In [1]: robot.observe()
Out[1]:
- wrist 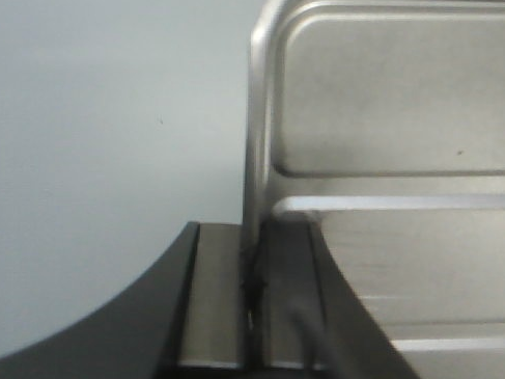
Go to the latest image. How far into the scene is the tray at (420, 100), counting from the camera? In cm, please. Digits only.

12.6

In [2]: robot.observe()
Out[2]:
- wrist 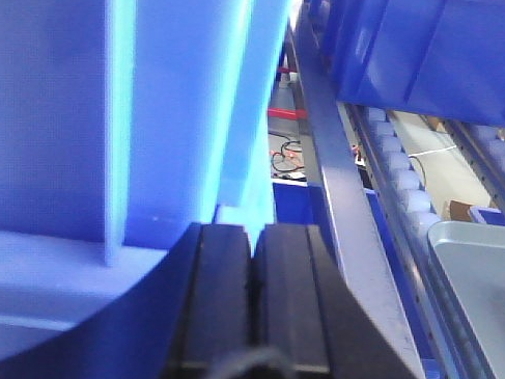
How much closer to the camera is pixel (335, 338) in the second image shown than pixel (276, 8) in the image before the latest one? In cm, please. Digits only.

3.1

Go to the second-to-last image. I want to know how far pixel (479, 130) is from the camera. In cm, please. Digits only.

13.1

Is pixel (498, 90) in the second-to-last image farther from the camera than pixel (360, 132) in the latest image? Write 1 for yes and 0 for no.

0

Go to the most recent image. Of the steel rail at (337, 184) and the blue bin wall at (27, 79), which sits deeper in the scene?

steel rail

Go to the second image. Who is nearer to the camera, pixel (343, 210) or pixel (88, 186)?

pixel (88, 186)

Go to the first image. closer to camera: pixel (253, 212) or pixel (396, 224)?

pixel (253, 212)

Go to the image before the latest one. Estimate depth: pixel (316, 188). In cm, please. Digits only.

13.1

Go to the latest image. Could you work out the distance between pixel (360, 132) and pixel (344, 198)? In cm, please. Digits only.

21.9

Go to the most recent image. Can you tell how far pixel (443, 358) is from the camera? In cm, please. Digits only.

36.8

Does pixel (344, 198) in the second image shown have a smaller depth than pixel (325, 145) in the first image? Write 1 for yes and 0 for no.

0

